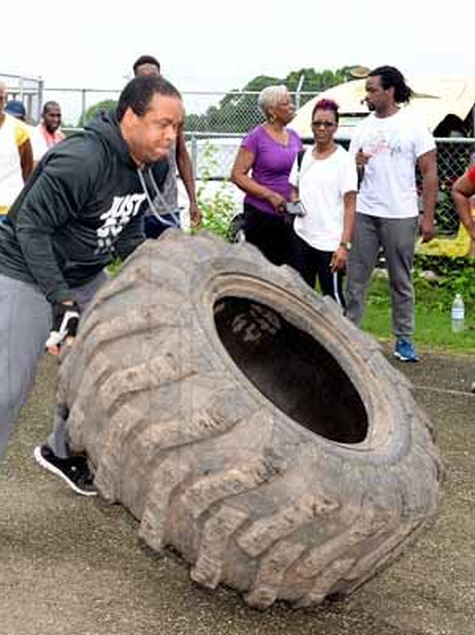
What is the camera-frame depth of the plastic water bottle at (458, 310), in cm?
904.3
